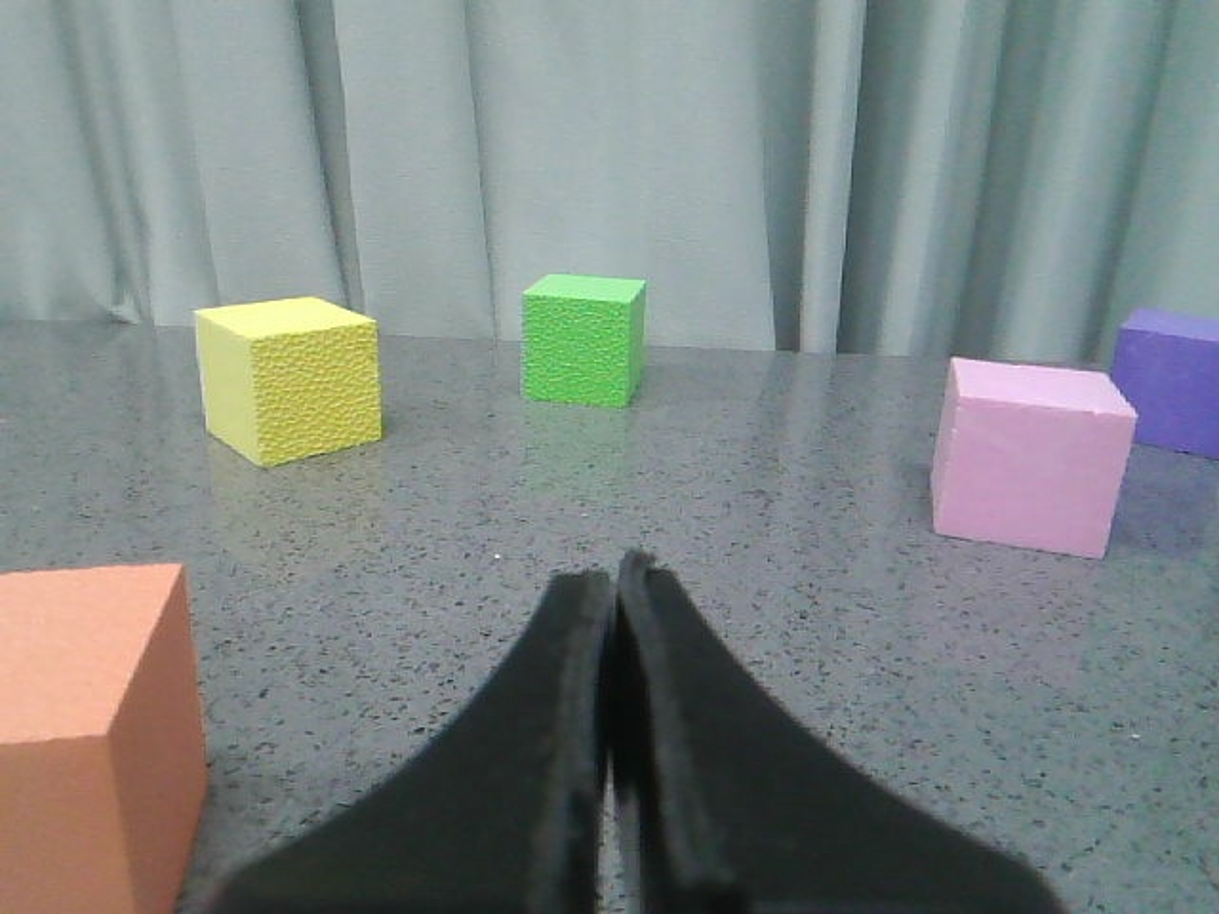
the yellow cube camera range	411 mm.
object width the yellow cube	84 mm.
